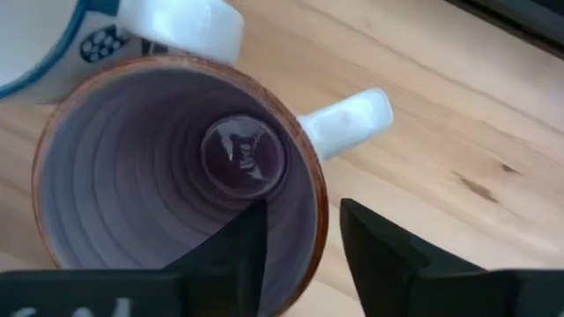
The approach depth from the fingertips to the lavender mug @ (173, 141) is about 1.6 inches.
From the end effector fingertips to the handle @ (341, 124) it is 1.4 inches.
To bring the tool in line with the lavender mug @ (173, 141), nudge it left.
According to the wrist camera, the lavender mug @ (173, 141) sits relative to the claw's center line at 0.6 inches up.
